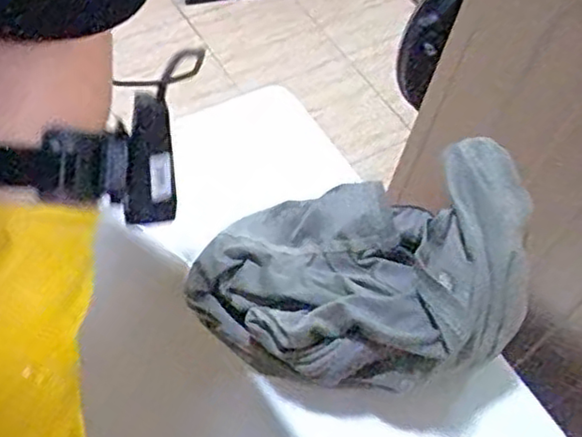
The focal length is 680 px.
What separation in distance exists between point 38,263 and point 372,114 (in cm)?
145.6

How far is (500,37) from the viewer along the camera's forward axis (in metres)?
1.00

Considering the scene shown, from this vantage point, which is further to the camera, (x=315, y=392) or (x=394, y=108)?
(x=394, y=108)

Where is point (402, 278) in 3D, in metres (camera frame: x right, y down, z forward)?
(0.065, 0.035, 0.401)

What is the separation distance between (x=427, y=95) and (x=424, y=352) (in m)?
0.92

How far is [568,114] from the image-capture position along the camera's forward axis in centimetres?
96.9

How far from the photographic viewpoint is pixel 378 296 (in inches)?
15.26

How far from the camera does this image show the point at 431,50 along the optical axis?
1155mm

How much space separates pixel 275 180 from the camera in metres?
0.54

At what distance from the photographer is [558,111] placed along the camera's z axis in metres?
0.98

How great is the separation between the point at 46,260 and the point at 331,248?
0.17m

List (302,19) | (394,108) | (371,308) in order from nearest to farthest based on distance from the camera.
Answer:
(371,308)
(394,108)
(302,19)

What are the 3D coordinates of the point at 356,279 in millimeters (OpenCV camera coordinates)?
(38, 36, 400)

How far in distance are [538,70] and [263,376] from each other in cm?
74.2

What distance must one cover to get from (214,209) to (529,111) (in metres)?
0.65

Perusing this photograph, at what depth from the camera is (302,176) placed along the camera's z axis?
53.0 centimetres

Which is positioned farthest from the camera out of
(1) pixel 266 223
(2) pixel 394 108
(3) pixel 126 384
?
(2) pixel 394 108

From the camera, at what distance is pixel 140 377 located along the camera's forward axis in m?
0.47

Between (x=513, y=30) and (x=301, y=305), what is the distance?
28.46 inches

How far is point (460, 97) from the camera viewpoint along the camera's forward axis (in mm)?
1146

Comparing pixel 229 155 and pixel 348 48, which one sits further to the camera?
pixel 348 48

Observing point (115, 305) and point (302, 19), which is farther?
point (302, 19)

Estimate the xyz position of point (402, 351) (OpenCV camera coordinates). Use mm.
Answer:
(59, 71, 367)
